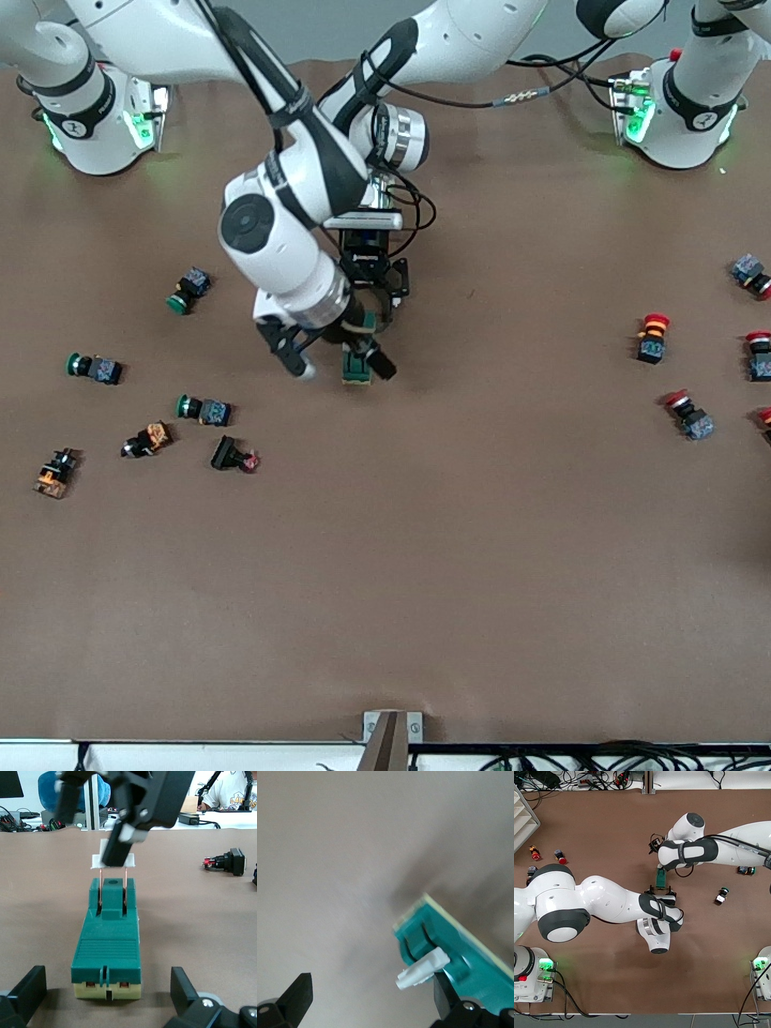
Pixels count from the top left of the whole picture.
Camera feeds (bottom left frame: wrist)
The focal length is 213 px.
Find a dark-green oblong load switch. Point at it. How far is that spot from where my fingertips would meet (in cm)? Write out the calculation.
Where the fingertips would meet: at (107, 978), depth: about 16.4 cm
Dark-green oblong load switch: at (106, 945), depth: about 14.5 cm
Forward = object depth - fingertip depth = 14.5 - 16.4 = -1.9 cm
Right of the fingertips: about 0.1 cm
Down from the fingertips: about -3.0 cm
Distance = sqrt(forward^2 + right^2 + down^2) = sqrt((-1.9)^2 + 0.1^2 + (-3.0)^2) = 3.6 cm
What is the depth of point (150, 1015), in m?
0.130
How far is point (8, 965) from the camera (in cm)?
16.9
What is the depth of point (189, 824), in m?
0.906
